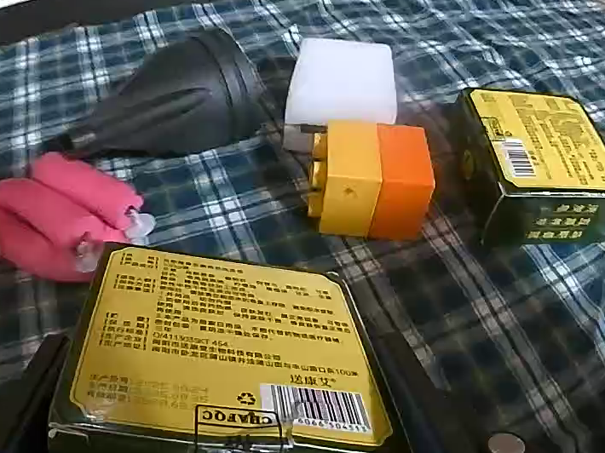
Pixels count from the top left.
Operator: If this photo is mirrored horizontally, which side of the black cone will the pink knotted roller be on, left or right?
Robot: right
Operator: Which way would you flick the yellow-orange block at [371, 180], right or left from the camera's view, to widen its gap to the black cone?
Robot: right
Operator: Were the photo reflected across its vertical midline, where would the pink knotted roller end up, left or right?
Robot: right
